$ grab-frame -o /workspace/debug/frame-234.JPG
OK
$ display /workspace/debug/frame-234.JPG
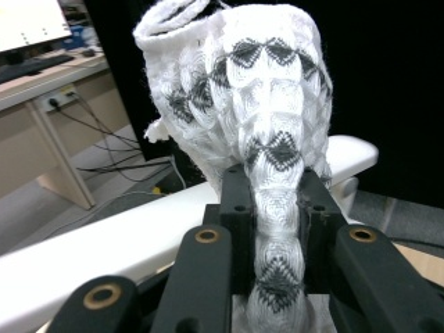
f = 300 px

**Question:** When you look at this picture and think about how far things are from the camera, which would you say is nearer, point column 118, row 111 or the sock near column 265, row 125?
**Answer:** The sock near column 265, row 125.

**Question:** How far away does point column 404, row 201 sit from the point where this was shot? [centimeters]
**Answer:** 132.0 cm.

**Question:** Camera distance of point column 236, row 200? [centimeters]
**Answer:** 8.2 cm.

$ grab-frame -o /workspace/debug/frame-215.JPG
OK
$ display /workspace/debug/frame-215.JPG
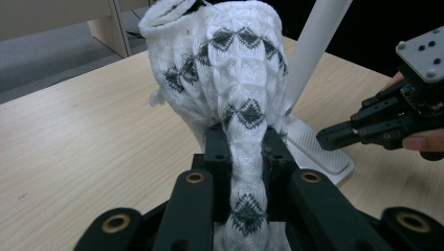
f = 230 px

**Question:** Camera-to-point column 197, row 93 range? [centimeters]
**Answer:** 10.0 cm.

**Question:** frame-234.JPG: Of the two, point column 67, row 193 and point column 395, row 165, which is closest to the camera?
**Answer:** Point column 395, row 165.

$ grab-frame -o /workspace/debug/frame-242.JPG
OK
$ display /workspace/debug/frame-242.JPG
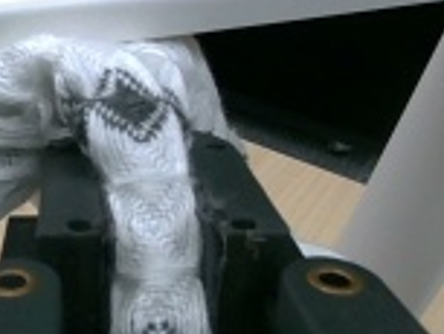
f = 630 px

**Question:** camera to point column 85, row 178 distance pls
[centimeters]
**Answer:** 8.7 cm.

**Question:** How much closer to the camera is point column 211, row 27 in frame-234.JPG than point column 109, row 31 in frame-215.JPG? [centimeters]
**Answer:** 158.5 cm.

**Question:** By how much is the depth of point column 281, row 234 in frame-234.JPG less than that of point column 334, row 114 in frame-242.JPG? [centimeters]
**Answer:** 125.1 cm.

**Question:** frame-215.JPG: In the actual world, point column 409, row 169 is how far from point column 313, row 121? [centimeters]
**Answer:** 14.2 cm.

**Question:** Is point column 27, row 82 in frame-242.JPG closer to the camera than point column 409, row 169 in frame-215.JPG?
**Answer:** Yep.

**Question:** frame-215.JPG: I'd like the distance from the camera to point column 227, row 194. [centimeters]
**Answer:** 8.0 cm.

